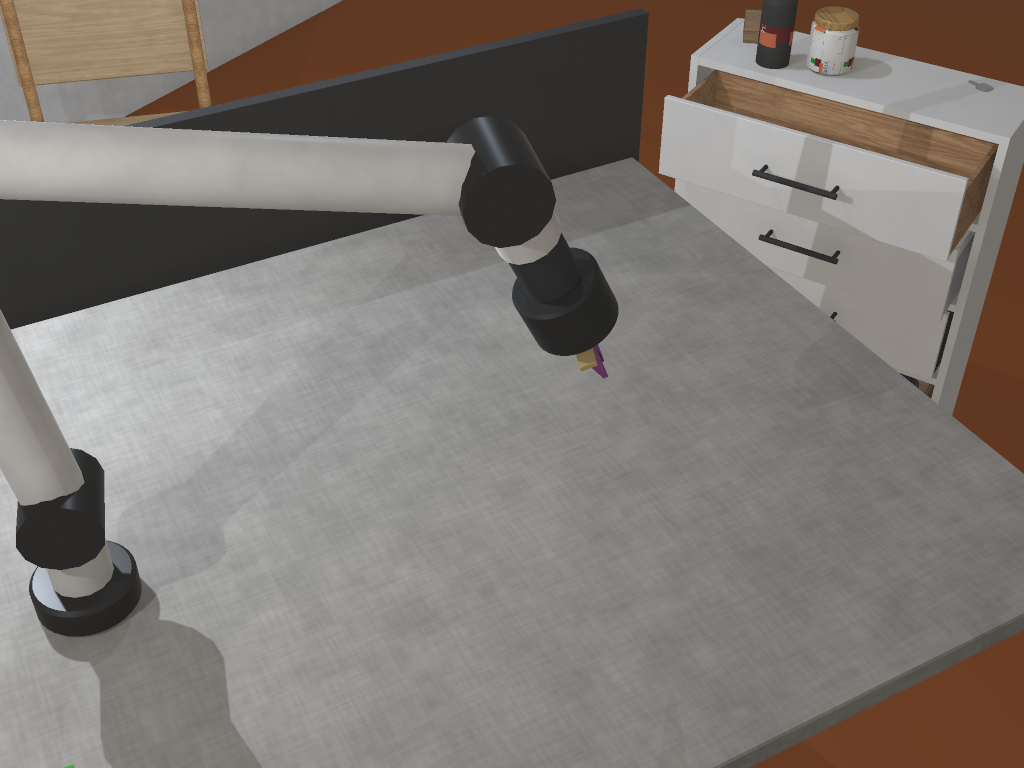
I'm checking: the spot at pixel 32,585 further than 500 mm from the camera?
Yes
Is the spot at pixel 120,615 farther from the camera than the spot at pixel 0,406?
Yes
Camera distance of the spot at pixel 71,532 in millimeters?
1132 mm
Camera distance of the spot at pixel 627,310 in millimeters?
1611 mm
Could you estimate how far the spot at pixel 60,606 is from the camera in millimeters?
1190 mm
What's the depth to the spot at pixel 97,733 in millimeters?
1123 mm
